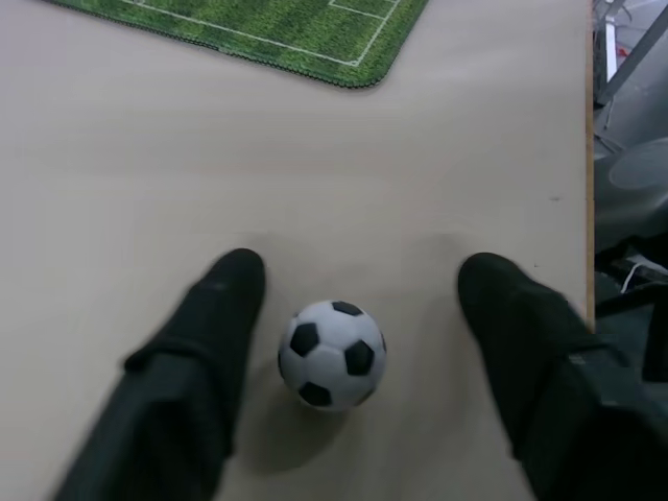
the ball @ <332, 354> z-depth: 3.2 inches
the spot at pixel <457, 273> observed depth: 4.4 inches
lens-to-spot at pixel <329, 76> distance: 7.0 inches
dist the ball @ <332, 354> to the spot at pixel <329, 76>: 5.4 inches
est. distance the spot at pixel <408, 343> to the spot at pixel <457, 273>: 0.9 inches
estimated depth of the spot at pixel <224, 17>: 8.1 inches
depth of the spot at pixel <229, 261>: 4.0 inches
